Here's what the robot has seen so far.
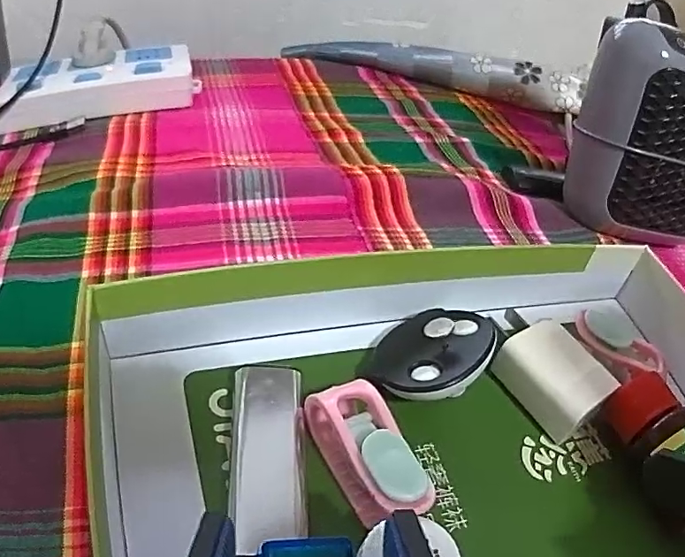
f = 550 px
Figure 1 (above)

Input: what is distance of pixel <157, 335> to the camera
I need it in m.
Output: Approx. 0.177 m
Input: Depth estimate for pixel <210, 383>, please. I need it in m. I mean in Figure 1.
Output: Approx. 0.176 m
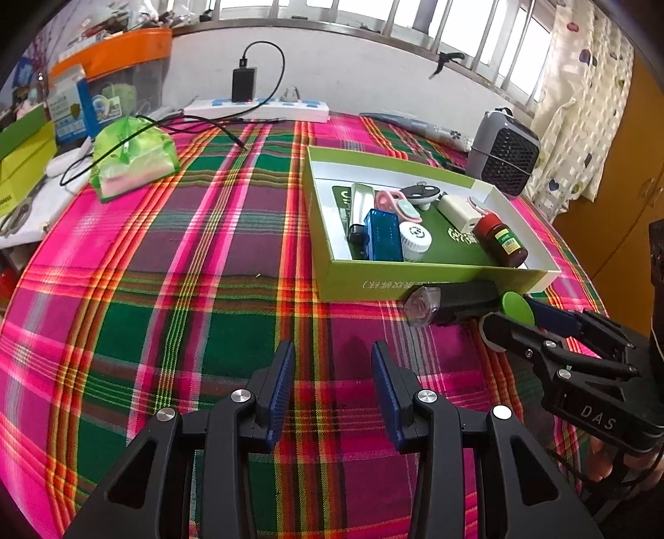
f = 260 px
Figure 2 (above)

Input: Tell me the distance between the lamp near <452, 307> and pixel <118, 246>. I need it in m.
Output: Approx. 0.237 m
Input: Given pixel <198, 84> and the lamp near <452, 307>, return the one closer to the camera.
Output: The lamp near <452, 307>
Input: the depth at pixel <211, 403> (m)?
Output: Approx. 0.102 m
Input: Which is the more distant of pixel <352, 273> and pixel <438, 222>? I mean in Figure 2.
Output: Pixel <438, 222>
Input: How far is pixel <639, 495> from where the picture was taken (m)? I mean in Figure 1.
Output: Approx. 0.168 m
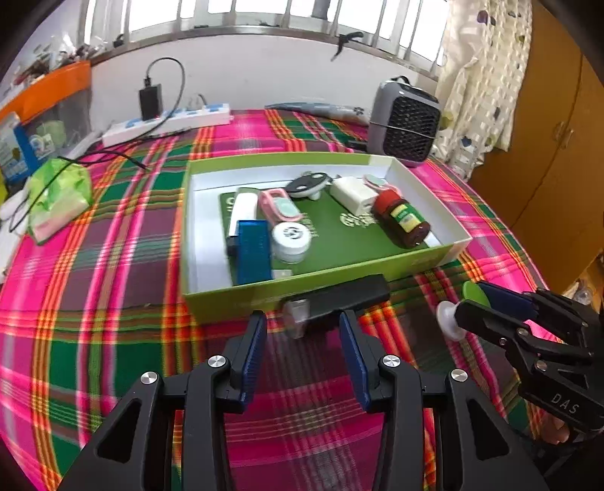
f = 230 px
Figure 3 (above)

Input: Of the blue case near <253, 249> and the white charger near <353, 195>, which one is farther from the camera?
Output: The white charger
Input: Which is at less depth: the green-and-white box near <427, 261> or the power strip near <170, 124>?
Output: The green-and-white box
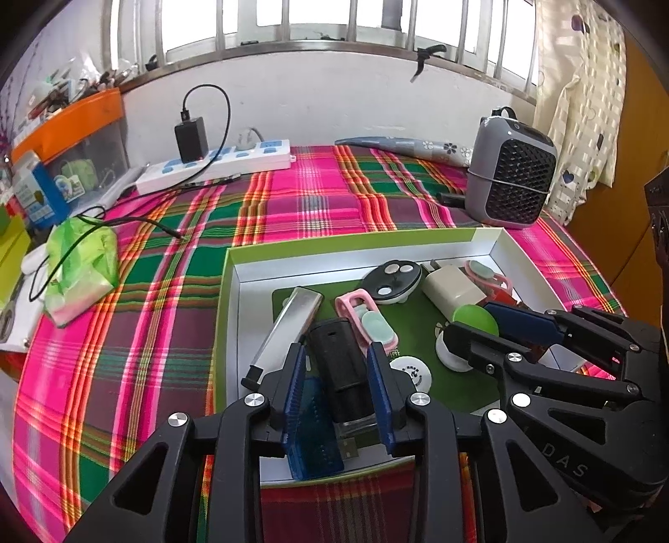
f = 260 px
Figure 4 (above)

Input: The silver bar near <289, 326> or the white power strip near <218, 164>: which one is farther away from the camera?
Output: The white power strip
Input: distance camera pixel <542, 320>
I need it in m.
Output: Approx. 0.113 m
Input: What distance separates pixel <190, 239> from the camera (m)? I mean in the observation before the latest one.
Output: Approx. 0.157 m
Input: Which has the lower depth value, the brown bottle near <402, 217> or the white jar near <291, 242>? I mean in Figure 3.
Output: The white jar
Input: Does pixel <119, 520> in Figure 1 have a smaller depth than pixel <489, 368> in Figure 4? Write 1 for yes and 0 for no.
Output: 0
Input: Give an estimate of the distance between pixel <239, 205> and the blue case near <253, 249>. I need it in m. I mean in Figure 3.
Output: Approx. 0.061 m
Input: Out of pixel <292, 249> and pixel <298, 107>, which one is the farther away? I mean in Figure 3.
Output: Pixel <298, 107>
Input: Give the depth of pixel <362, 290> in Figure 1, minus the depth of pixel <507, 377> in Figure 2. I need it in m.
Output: 0.058 m
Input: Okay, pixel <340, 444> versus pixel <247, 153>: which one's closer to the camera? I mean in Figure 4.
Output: Pixel <340, 444>
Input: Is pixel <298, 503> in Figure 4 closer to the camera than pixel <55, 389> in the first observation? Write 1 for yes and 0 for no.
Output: 1
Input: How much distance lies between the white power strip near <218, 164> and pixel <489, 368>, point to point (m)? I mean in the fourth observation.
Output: Approx. 0.381 m
